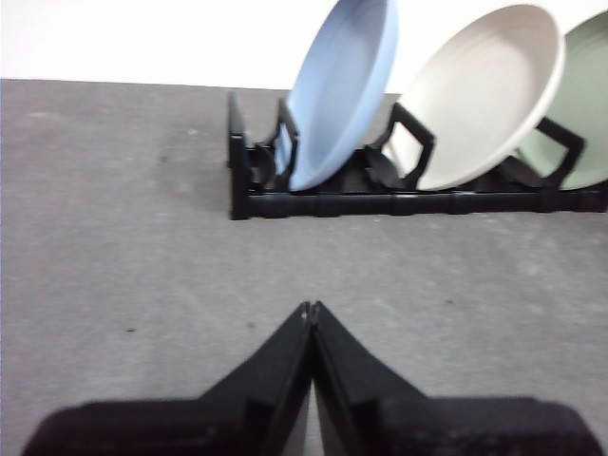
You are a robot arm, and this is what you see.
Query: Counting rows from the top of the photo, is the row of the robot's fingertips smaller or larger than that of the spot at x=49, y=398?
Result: Smaller
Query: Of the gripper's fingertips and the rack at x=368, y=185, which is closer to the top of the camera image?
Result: The rack at x=368, y=185
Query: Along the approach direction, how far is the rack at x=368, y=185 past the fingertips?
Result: Approx. 12.5 inches
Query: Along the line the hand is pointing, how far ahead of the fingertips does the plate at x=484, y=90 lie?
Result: Approx. 13.3 inches
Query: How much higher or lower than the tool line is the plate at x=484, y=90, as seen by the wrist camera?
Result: Up: 1.9 inches
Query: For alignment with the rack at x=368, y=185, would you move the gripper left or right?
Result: Right
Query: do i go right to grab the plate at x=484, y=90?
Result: Yes
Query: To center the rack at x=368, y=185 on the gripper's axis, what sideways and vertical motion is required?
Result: Right: 2.3 inches; down: 1.7 inches
